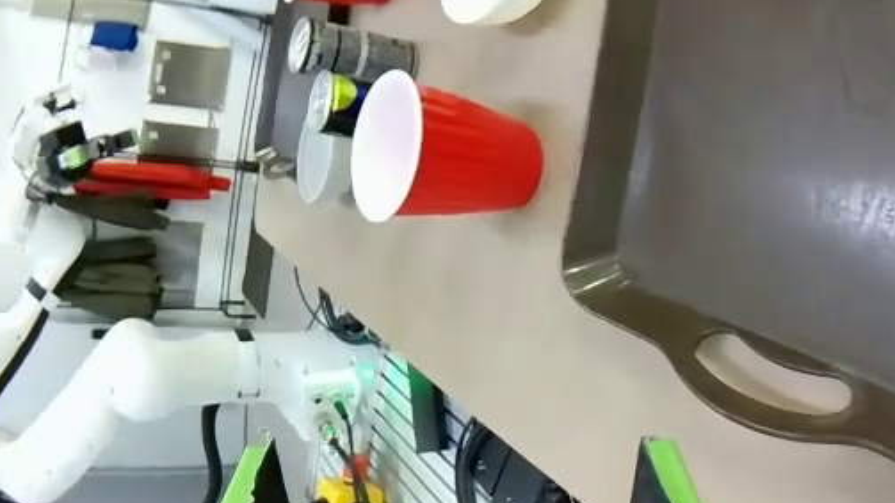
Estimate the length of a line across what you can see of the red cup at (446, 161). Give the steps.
Actual size ≈ 8.0 cm
Opposite edges: (440, 92), (451, 214)
Size in pixels = √((451 − 440)² + (214 − 92)²) = 122 px
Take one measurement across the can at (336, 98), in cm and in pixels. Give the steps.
Actual size ≈ 4.6 cm
Opposite edges: (325, 132), (344, 77)
Size in pixels = √((344 − 325)² + (132 − 77)²) = 58 px
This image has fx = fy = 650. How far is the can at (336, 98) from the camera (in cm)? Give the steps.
Depth = focal length × actual size / size in pixels = 650 × 4.6 / 58 = 51.6 cm
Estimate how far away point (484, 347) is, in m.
0.482
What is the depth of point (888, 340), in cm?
22.3
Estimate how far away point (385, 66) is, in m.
0.580
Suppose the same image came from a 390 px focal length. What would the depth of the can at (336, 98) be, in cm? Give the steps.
Depth = focal length × actual size / size in pixels = 390 × 4.6 / 58 = 30.9 cm
